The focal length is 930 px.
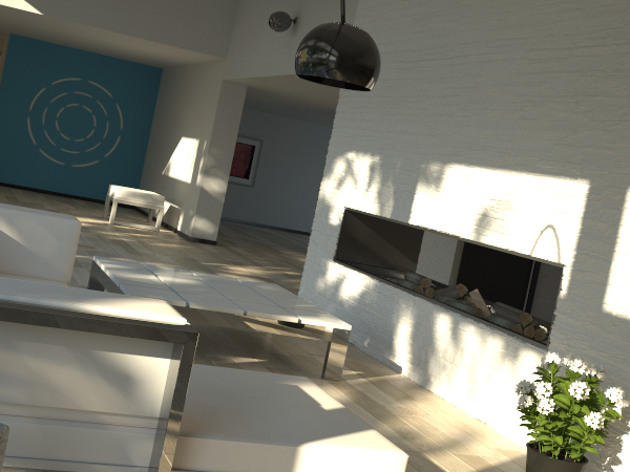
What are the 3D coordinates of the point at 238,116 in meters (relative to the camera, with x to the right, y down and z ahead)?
(-0.91, -1.42, 11.02)

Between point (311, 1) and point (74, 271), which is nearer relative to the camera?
point (74, 271)

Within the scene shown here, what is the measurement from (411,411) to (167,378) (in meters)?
2.64

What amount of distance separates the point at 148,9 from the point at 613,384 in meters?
7.87

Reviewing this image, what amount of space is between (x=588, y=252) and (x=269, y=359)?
189 centimetres

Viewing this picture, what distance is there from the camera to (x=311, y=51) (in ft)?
9.61

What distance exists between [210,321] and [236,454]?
2398 mm

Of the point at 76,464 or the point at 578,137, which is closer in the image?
the point at 76,464

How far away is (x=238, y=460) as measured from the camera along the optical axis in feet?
7.81

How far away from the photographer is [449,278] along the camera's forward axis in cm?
925

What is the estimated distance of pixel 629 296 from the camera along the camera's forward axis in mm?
3982

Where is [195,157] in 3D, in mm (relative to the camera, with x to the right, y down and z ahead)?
(-1469, -965, 11396)

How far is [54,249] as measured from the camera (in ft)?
13.4

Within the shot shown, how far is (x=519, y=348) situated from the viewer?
4.61 m

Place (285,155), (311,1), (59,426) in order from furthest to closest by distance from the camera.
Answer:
(285,155) > (311,1) > (59,426)

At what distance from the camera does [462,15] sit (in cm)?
563

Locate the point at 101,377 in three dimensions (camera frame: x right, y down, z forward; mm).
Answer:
(-507, 334, 2211)

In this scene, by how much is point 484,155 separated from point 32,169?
9.80m

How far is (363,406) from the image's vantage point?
4.61m

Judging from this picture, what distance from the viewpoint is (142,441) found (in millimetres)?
2278

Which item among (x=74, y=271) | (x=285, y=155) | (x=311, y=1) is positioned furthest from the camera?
(x=285, y=155)

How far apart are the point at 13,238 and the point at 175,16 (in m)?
7.05

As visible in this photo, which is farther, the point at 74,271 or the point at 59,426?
the point at 74,271
